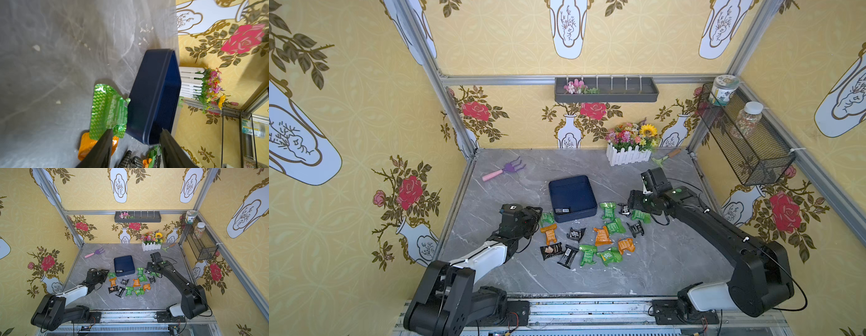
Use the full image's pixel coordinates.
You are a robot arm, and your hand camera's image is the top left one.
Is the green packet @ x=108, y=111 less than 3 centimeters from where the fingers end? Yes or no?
no
